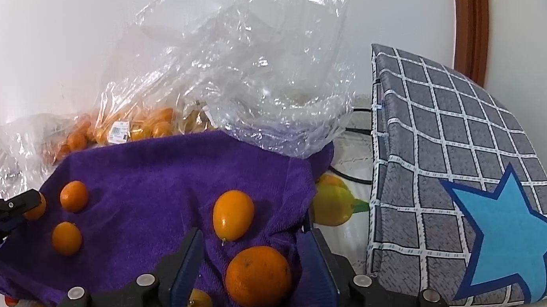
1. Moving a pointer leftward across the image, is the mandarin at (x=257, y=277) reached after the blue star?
yes
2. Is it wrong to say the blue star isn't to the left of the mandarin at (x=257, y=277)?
no
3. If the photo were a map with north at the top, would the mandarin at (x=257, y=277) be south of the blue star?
yes
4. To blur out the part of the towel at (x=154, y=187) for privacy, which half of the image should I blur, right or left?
left
